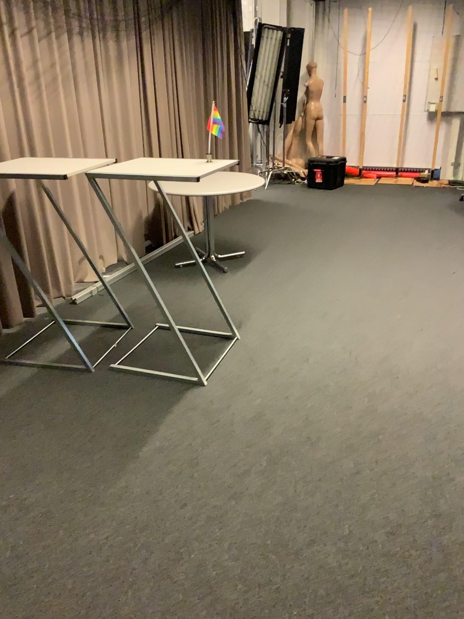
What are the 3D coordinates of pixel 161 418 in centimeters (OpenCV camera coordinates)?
(-33, 56, 249)

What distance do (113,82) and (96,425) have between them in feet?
9.62

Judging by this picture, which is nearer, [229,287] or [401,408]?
[401,408]

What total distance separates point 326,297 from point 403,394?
1.31m

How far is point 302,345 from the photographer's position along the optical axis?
3129 mm

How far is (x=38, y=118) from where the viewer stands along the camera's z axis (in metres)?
3.42

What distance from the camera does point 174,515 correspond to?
191 centimetres

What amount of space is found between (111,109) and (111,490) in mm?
3188

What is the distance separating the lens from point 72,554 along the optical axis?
1.76 m

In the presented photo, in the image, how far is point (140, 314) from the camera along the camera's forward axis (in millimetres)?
3609

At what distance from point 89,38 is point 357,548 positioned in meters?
3.78

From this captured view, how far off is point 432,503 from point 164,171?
6.64 feet

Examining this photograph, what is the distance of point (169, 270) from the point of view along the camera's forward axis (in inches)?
175

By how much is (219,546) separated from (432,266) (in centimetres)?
339

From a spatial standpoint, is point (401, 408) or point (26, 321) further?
point (26, 321)

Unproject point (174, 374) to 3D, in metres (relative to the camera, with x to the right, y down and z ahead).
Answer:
(-0.32, 0.40, 2.86)

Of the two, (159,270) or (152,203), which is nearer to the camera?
(159,270)

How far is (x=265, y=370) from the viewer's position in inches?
114

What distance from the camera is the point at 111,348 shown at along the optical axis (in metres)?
3.15

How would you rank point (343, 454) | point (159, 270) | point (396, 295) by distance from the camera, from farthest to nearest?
point (159, 270) > point (396, 295) > point (343, 454)

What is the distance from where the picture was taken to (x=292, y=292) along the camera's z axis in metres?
3.92

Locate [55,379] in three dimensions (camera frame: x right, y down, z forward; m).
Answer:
(-0.97, 0.42, 2.83)

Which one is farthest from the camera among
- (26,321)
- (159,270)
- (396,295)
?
(159,270)
